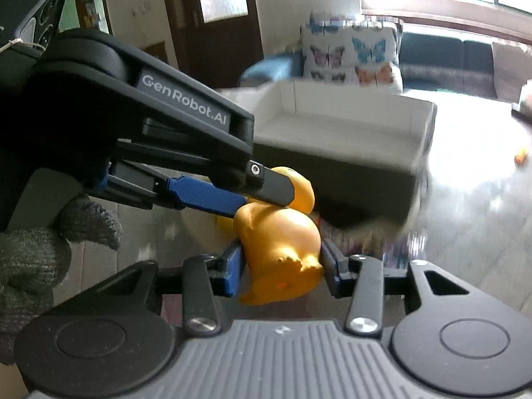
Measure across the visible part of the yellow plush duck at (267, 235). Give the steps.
True size ≈ 3.7 cm
Opposite edges: (239, 238), (318, 231)
Size in pixels = √((318 − 239)² + (238 − 231)²) = 79 px
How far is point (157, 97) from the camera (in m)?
0.07
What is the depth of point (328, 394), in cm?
3.6
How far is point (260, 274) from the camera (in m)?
0.11
